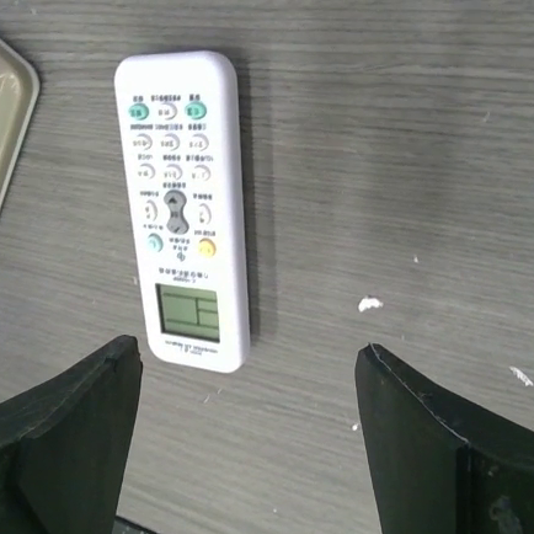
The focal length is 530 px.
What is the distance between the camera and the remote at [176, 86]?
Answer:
0.195 meters
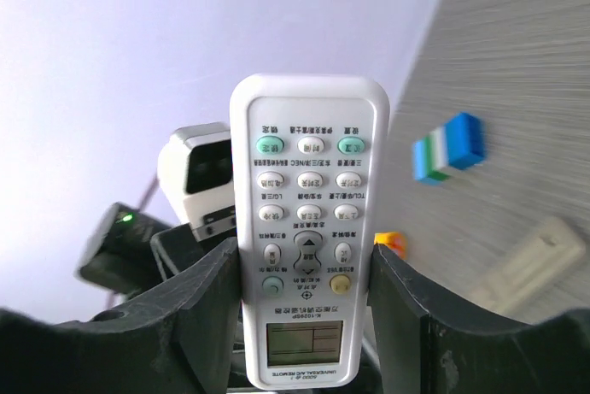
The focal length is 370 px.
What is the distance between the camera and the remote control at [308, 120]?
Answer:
0.112 meters
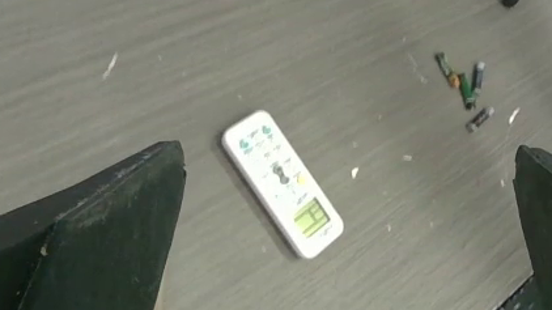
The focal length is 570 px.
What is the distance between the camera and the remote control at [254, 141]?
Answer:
0.492 meters
